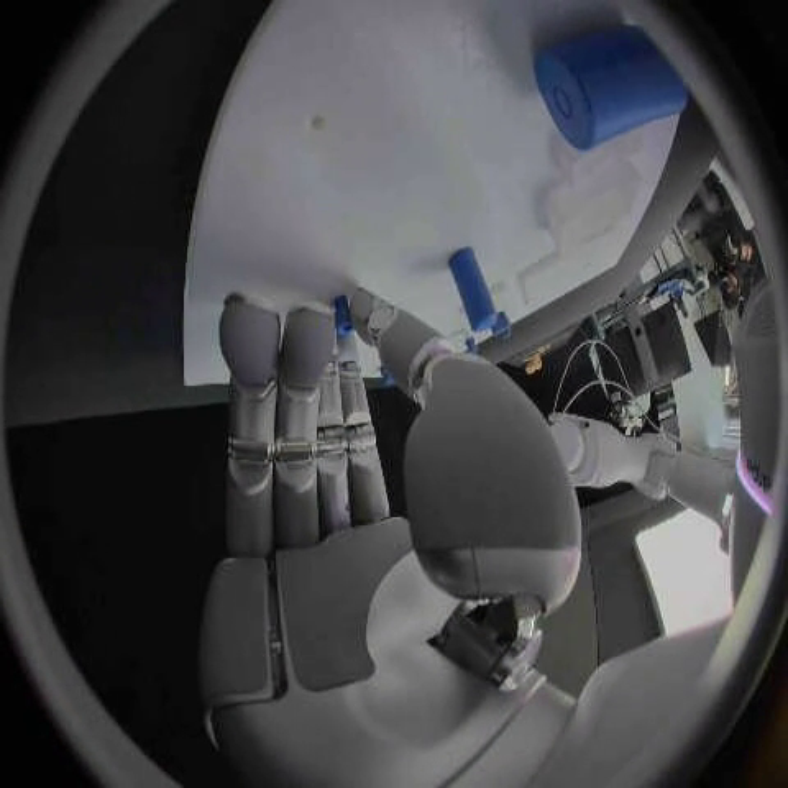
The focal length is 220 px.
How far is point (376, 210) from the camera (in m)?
0.084
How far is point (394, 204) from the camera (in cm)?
8.4
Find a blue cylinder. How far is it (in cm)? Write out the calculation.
Pixel: (471, 286)
Opposite edges: (459, 250), (487, 329)
Size in pixels = √((487 - 459)² + (329 - 250)²) = 84 px
Real size ≈ 4.0 cm
Depth = focal length · real size / size in pixels = 220 · 4.0 / 84 = 10.5 cm
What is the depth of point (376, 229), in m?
0.093
